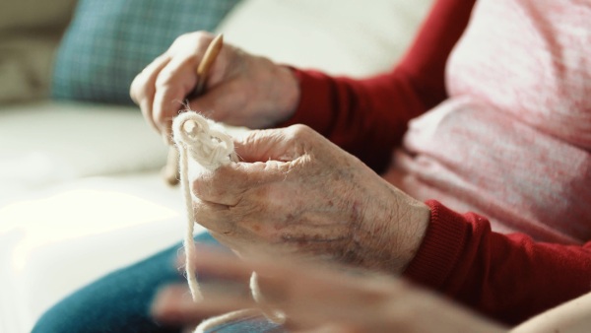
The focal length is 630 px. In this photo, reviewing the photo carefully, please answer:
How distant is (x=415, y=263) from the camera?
1.76 feet

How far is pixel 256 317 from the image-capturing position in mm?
606

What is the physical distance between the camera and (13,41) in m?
1.58

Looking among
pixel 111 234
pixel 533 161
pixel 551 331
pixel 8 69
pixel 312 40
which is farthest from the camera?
pixel 8 69

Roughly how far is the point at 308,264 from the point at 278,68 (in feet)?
1.12

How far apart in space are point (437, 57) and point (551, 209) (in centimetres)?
33

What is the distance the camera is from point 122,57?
4.43 feet

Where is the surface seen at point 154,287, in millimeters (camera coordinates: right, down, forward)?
(-156, 133, 697)

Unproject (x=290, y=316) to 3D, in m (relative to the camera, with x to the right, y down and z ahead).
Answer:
(0.00, 0.13, 0.54)

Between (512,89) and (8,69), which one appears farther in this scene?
(8,69)

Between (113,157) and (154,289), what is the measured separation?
51 cm

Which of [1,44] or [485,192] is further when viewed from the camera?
[1,44]

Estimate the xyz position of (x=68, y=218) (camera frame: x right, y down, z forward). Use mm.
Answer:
(-324, 74, 901)

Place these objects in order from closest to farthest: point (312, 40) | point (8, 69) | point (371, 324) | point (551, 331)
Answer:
point (551, 331)
point (371, 324)
point (312, 40)
point (8, 69)

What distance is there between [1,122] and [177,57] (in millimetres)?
780

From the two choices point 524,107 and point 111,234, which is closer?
point 524,107

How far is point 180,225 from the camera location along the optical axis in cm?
88

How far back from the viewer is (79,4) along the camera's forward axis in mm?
1528

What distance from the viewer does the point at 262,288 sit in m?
0.57

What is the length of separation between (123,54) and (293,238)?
97 centimetres

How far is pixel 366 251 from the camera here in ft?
1.70

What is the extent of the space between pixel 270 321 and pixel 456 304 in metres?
0.17

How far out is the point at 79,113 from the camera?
53.2 inches
